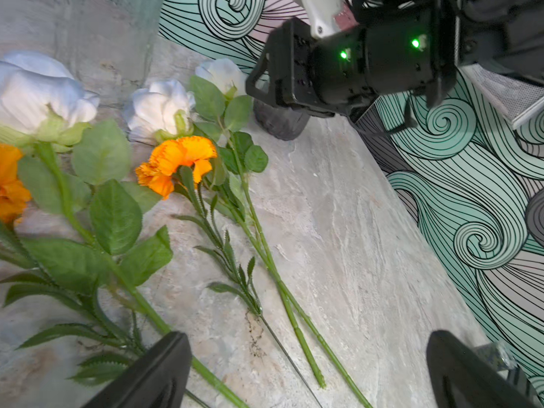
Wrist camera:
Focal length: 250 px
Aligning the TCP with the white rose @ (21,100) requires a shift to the left.
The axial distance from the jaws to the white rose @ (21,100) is 121 mm.
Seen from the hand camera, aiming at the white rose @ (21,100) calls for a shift up.
